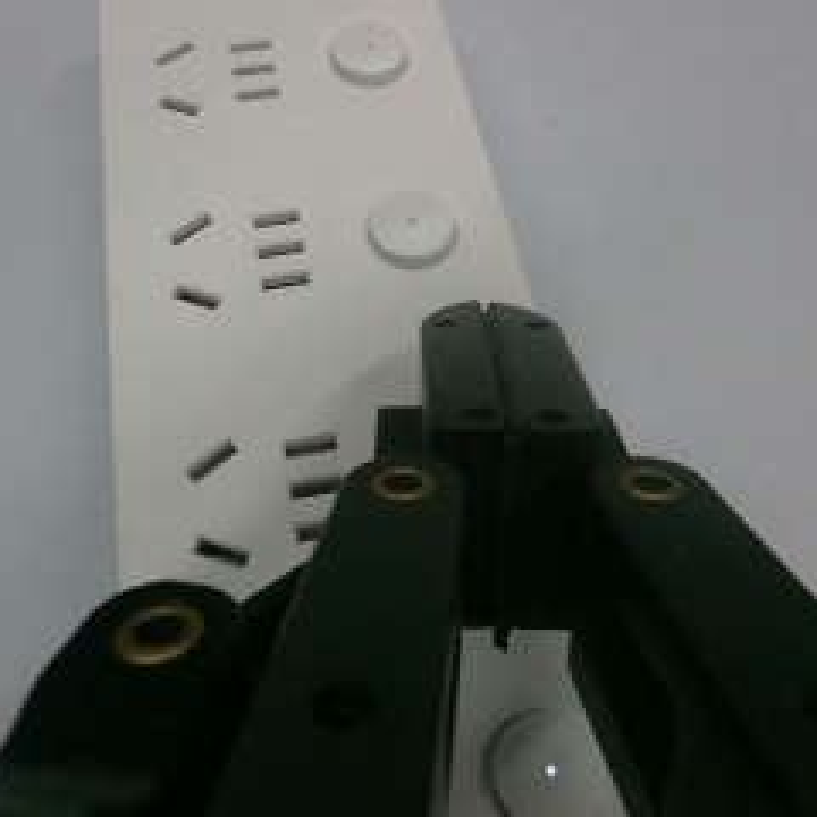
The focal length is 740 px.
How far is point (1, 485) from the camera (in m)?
0.14
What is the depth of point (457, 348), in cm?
9.5
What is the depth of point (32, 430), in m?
0.14
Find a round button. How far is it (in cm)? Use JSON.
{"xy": [413, 226], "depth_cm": 12.3}
